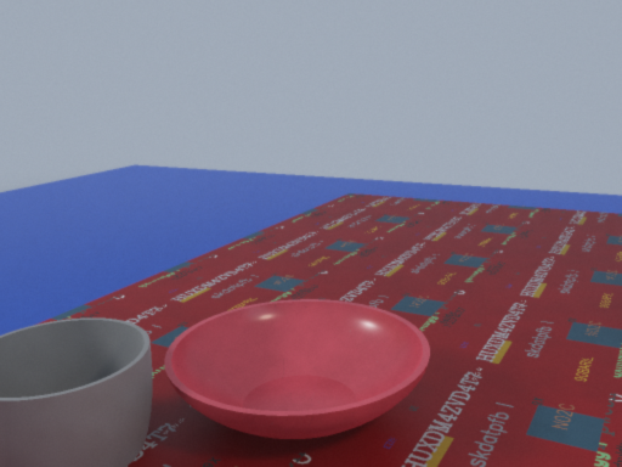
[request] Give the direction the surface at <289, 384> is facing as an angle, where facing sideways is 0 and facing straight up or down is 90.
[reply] 90 degrees
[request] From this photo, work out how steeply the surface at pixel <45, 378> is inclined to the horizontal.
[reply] 82 degrees
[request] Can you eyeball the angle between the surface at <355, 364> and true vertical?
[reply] 56 degrees
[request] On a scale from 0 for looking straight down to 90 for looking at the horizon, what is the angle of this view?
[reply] 75 degrees
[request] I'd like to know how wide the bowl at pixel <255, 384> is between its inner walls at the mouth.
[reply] 0.168 m
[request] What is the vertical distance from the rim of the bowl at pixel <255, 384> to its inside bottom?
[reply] 0.042 m
